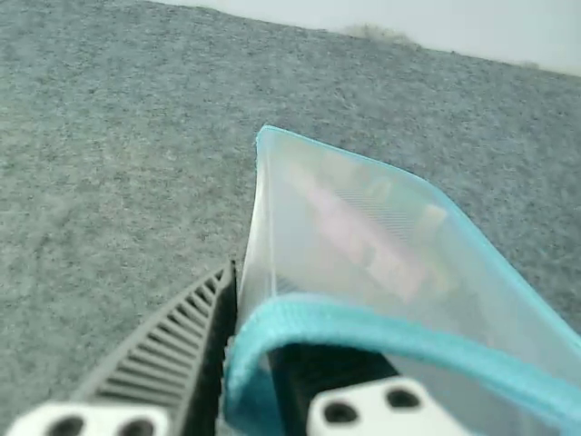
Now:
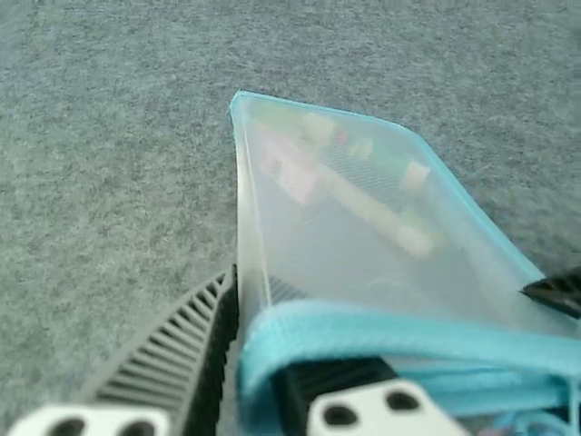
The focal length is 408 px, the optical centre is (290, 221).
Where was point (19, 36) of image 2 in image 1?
[156, 41]
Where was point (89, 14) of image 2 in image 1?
[221, 35]
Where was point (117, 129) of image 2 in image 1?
[231, 147]
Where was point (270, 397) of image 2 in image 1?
on the gripper
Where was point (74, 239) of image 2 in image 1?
[178, 239]
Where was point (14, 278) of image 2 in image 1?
[119, 263]
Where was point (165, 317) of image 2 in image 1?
on the gripper
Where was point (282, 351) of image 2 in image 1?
moved
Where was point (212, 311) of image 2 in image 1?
on the gripper
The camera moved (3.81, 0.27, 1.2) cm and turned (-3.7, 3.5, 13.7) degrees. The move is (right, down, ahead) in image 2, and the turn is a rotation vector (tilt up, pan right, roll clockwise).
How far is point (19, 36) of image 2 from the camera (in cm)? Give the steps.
Same point in image 1: (156, 41)
Lens distortion: small
With the camera's turn undone = (156, 41) rotated by (3.7, -3.5, -13.7) degrees = (79, 46)
Disparity in x = 79 − 19 = 60 px
Pixels from centre = 79 − 290 = -211 px
Depth = (focal length × move right − pixels from centre × move ahead) / disparity = (408 × 3.81 − (-211) × 1.2) / 60 = (1554.48 − (-253.2)) / 60 = 1807.68 / 60 = 30.1 cm
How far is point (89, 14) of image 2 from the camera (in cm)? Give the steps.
Same point in image 1: (221, 35)
Lens distortion: small
With the camera's turn undone = (221, 35) rotated by (3.7, -3.5, -13.7) degrees = (145, 25)
Disparity in x = 145 − 89 = 56 px
Pixels from centre = 145 − 290 = -145 px
Depth = (focal length × move right − pixels from centre × move ahead) / disparity = (408 × 3.81 − (-145) × 1.2) / 56 = (1554.48 − (-174)) / 56 = 1728.48 / 56 = 30.9 cm
